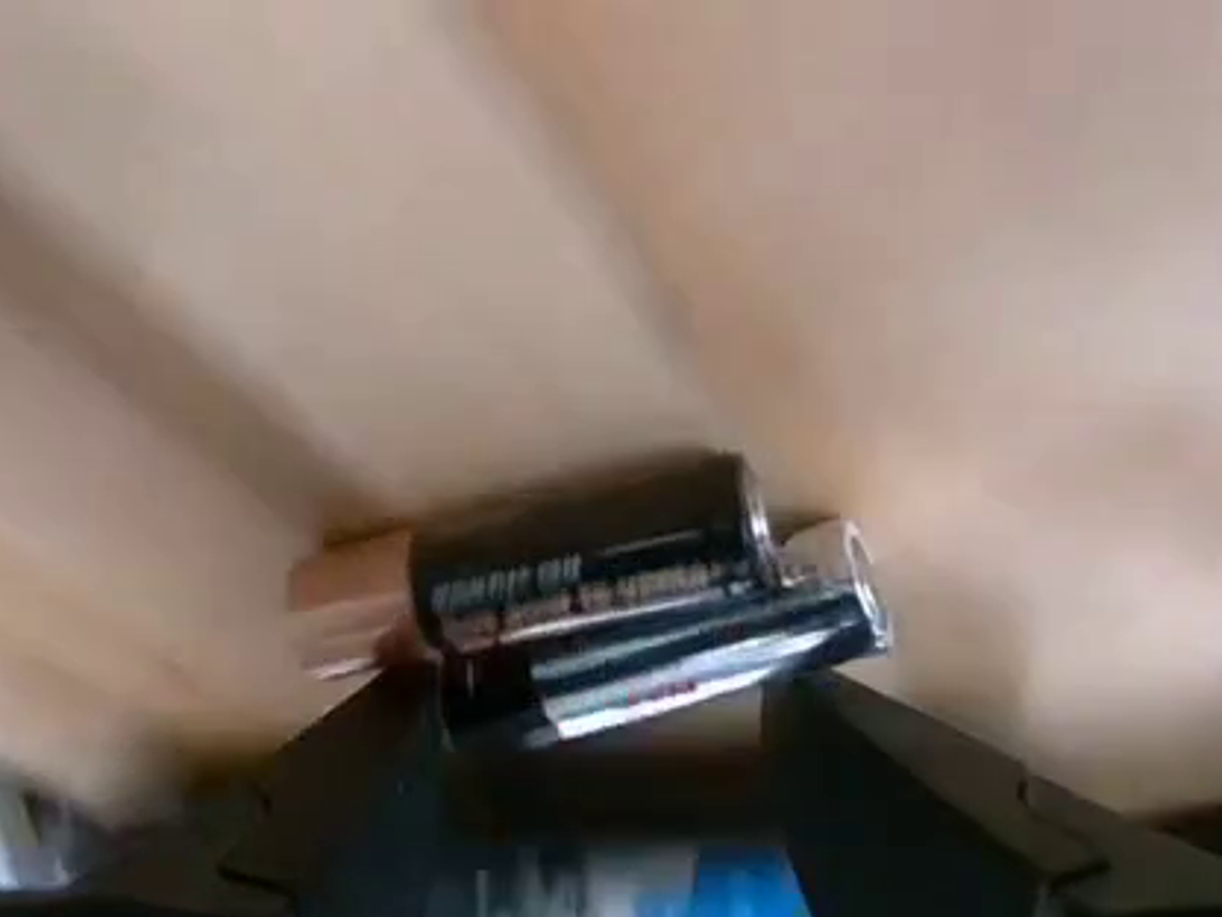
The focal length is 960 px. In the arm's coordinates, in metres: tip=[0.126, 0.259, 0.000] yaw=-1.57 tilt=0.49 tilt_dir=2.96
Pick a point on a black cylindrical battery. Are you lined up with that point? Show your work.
Black cylindrical battery: at (650, 545)
Spot straight below the gripper: (621, 690)
Gap right in the picture ≈ 0.001 m
Gap up in the picture ≈ 0.026 m
Picture right, in the arm's axes = (cos(yaw), sin(yaw)) = (cos(-1.57), sin(-1.57)) = (0.001, -1.000)
Picture up, in the arm's axes = (-sin(yaw), cos(yaw)) = (1.000, 0.001)
Move = gap right × picture right + gap up × picture up = 0.001 × (0.001, -1.000) + 0.026 × (1.000, 0.001) = (0.026, -0.001) m
Target = tip + move = (0.126, 0.259) + (0.026, -0.001) = (0.152, 0.258) m
Length of the move = √(0.026² + (-0.001)²) = 0.026 m
Lined up (within 0.02 m)? 0.026 ≥ 0.02, so no
